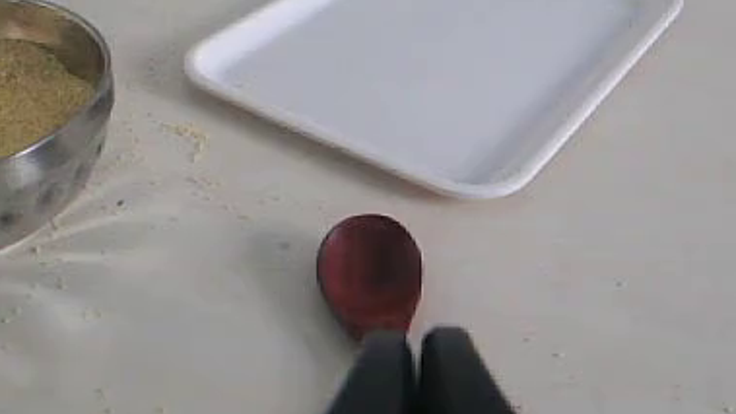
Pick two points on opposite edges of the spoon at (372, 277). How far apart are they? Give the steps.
Physical size ≈ 4.1 cm
Endpoints: (317, 277), (422, 277)
Apparent size = 422 − 317 = 105 px
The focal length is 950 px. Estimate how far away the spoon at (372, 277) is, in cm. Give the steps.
Depth = focal length × physical size ÷ apparent size = 950 × 4.1 ÷ 105 = 37.1 cm
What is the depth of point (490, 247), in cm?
40.6
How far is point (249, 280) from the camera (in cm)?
38.1
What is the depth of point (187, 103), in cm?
48.2
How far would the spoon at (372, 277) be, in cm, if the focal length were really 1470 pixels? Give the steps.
Depth = focal length × physical size ÷ apparent size = 1470 × 4.1 ÷ 105 = 57.4 cm
